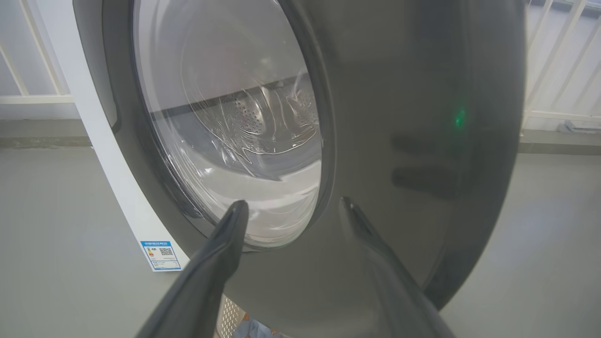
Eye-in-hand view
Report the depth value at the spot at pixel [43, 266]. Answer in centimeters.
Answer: 57.5
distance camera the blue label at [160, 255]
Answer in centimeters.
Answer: 53.9
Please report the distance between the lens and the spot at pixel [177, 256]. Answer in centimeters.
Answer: 54.0
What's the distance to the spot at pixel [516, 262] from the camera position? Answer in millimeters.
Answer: 664
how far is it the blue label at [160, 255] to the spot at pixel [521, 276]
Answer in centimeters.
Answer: 94.6
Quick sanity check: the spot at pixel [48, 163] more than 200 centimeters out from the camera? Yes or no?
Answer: no
